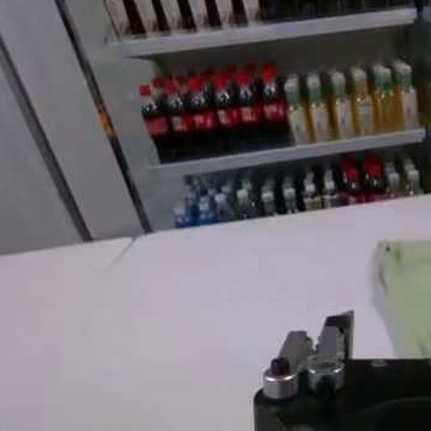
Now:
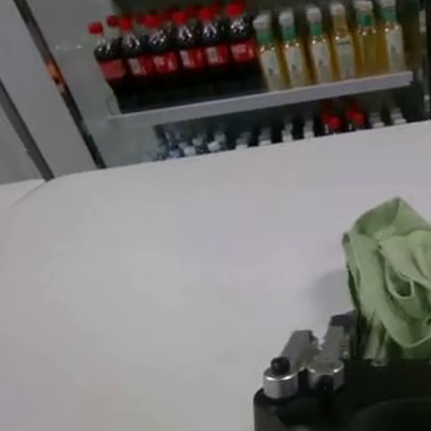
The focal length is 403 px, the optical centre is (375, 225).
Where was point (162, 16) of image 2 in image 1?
[200, 77]
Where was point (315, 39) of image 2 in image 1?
[339, 100]
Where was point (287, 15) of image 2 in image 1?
[315, 79]
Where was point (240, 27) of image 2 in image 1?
[272, 90]
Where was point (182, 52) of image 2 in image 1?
[219, 112]
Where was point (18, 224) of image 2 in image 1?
[124, 278]
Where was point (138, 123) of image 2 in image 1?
[174, 173]
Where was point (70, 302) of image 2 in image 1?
[193, 346]
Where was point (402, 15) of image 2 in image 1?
[417, 80]
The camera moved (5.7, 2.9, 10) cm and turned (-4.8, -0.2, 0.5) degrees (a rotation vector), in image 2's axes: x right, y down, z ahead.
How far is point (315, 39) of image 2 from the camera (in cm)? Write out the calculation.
Match in image 1: (339, 100)
Lens distortion: small
With the camera's turn undone = (339, 100) rotated by (4.8, 0.2, -0.5) degrees = (338, 62)
Shift in x = 338 − 315 = 23 px
Pixels from centre = 338 − 375 = -37 px
Depth = (focal length × move right − pixels from centre × move ahead) ÷ shift = (403 × 5.7 − (-37) × 10) ÷ 23 = (2297.1 − (-370)) ÷ 23 = 2667.1 ÷ 23 = 116.0 cm
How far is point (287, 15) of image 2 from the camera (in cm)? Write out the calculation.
Match in image 1: (315, 79)
Lens distortion: small
With the camera's turn undone = (315, 79) rotated by (4.8, 0.2, -0.5) degrees = (313, 40)
Shift in x = 313 − 287 = 26 px
Pixels from centre = 313 − 375 = -62 px
Depth = (focal length × move right − pixels from centre × move ahead) ÷ shift = (403 × 5.7 − (-62) × 10) ÷ 26 = (2297.1 − (-620)) ÷ 26 = 2917.1 ÷ 26 = 112.2 cm
